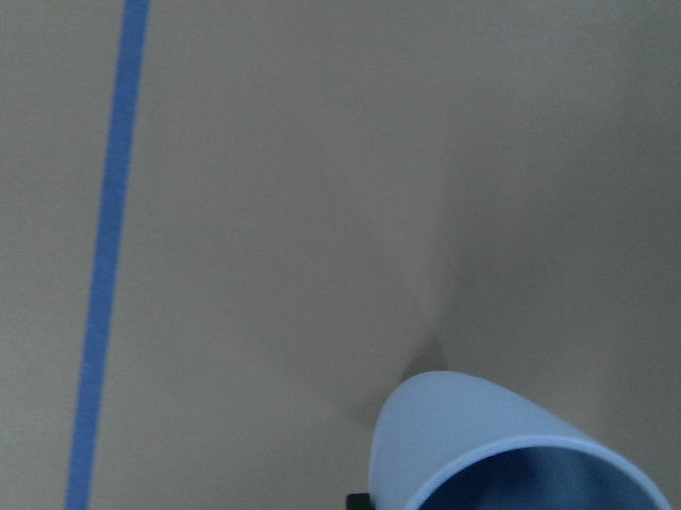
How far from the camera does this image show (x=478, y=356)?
0.763 feet

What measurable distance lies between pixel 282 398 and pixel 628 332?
6.67 inches

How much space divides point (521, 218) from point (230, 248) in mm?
133

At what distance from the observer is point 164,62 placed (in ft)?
0.681

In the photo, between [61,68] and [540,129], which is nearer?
[61,68]

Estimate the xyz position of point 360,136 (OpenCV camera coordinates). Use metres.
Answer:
(0.009, -0.053, 0.219)

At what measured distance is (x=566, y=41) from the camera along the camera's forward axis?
0.228m

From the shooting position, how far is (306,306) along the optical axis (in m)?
0.221

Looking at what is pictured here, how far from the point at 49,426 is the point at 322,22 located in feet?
0.686

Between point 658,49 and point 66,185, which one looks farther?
point 658,49

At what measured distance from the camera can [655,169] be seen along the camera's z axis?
237 millimetres

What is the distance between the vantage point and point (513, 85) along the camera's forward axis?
0.226 m

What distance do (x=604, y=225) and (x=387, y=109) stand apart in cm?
11.7

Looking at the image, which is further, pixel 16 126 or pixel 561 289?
pixel 561 289

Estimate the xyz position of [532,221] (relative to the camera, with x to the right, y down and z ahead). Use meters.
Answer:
(0.089, -0.016, 0.231)

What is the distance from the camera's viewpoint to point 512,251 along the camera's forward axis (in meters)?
0.231

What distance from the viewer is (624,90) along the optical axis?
9.18 inches

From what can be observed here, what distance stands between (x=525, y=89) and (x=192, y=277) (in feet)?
0.563

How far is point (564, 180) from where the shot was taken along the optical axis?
0.232 metres

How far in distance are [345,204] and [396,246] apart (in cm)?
3.0

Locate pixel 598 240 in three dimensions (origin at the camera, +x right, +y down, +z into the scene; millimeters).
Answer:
(122, -7, 236)
